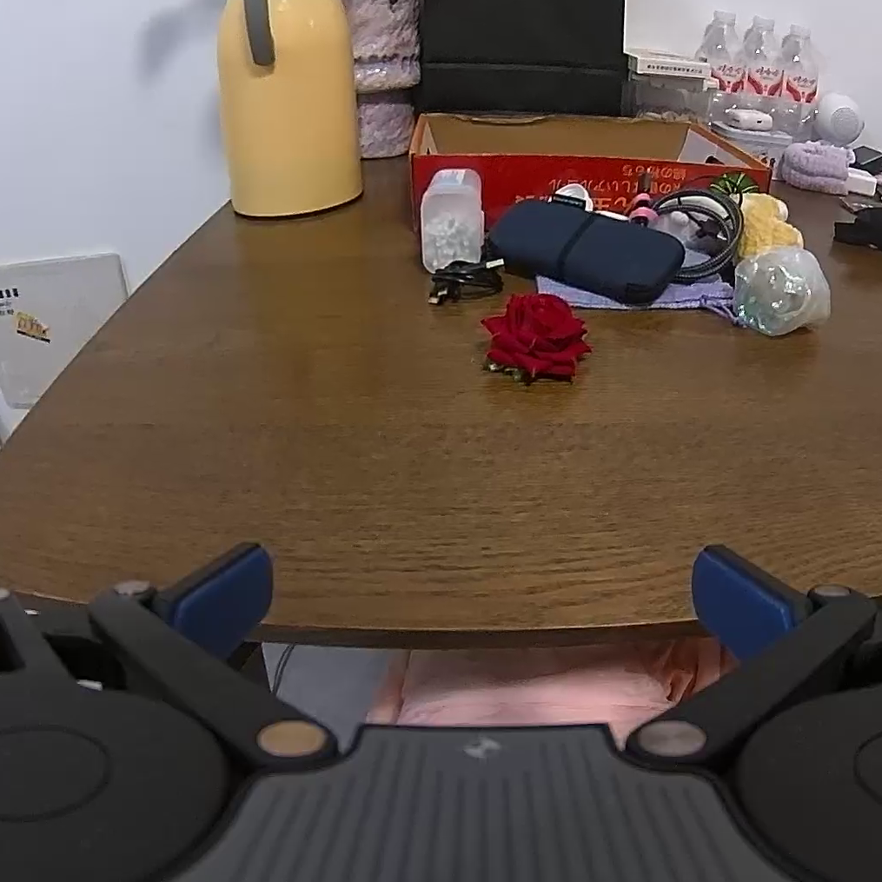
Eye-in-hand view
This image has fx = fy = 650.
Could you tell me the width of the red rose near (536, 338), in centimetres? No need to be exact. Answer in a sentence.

A gripper closing on the red rose near (536, 338) needs an opening of about 5 cm.

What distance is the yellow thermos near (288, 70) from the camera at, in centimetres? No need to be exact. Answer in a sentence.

The distance from the camera to the yellow thermos near (288, 70) is 52 cm.

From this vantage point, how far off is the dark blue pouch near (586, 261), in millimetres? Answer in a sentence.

The dark blue pouch near (586, 261) lies at roughly 425 mm from the camera.

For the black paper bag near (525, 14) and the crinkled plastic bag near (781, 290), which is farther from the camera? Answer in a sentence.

Of the black paper bag near (525, 14) and the crinkled plastic bag near (781, 290), the camera is farther from the black paper bag.

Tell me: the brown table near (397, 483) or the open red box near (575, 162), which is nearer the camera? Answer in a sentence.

Of the brown table near (397, 483) and the open red box near (575, 162), the one in front from the camera's view is the brown table.

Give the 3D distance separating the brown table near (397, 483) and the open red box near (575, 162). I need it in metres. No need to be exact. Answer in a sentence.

The open red box near (575, 162) lies at a distance from the brown table near (397, 483) of about 0.32 m.

